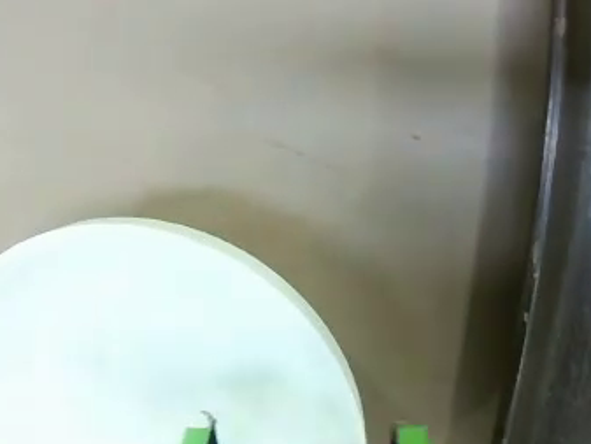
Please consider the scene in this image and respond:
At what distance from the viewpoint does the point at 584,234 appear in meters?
0.16

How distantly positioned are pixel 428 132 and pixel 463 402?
7.9 cm

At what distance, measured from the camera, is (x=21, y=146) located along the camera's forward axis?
180mm

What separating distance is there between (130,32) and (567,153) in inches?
4.84

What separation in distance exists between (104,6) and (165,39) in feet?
0.07

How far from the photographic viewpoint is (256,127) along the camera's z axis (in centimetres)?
17.0

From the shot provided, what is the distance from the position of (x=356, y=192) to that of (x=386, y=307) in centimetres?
3.4

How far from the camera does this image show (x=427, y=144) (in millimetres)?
166

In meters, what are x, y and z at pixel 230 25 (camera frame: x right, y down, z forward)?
(-0.017, -0.053, 0.166)

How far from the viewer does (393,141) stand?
16.7 cm

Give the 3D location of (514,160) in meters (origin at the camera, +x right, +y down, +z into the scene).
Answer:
(0.058, -0.017, 0.163)

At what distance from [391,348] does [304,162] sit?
0.191ft

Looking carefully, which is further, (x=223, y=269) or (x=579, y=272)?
(x=579, y=272)

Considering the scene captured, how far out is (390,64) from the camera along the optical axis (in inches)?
6.41

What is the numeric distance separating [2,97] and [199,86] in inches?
2.48

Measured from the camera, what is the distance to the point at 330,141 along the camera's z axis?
0.554 ft

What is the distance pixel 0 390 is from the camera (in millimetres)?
147

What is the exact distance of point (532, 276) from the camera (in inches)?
6.49

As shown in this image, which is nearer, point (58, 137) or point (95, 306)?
point (95, 306)

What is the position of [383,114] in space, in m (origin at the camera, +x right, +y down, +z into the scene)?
(0.023, -0.028, 0.166)

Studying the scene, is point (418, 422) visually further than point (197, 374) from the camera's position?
Yes
